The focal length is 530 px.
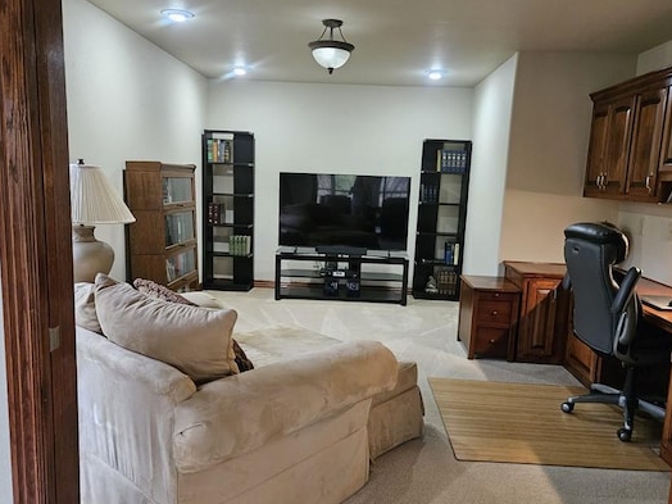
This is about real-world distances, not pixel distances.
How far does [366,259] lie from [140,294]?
12.8 feet

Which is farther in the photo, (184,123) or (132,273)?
(184,123)

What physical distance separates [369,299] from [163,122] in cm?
280

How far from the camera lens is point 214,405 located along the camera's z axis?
1661 millimetres

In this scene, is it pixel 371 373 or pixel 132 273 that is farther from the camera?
pixel 132 273

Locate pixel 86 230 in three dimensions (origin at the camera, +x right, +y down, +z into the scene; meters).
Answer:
(-1.45, -0.13, 3.11)

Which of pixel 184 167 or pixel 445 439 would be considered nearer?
pixel 445 439

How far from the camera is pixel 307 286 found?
20.5ft

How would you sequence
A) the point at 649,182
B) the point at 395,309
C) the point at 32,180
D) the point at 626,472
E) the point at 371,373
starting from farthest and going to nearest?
the point at 395,309, the point at 649,182, the point at 626,472, the point at 371,373, the point at 32,180

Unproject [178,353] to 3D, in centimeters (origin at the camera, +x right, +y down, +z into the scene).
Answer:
(-53, 34, 180)

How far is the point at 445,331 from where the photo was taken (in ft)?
16.1

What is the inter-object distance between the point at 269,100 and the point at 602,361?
4521 mm

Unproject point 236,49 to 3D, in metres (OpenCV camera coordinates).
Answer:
(-0.87, -1.79, 4.69)

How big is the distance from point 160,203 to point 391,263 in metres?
2.64

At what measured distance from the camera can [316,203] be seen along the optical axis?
5.93m

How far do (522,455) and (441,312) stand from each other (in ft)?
9.52

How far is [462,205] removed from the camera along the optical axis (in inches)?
238

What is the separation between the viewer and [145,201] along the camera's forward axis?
4.12 metres

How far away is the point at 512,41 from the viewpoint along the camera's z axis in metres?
4.01

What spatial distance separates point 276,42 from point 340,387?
3.31 m

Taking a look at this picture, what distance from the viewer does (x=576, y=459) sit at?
107 inches

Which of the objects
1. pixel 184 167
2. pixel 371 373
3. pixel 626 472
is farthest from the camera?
pixel 184 167

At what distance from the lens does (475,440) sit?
113 inches
